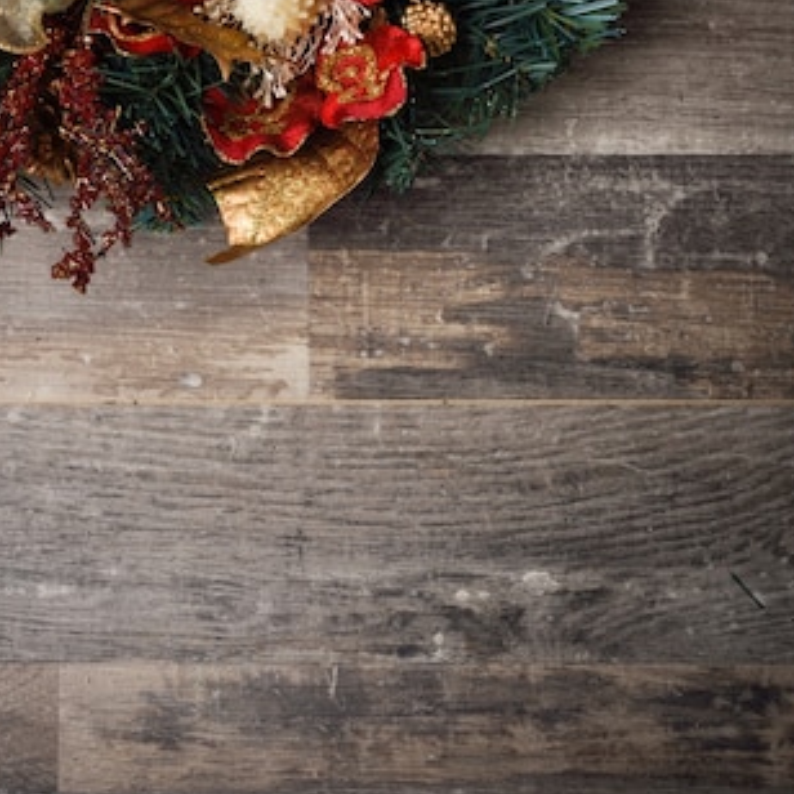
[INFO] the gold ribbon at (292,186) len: 10.2 centimetres
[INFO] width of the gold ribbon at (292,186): 3.7 centimetres
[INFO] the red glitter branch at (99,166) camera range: 92.9 centimetres
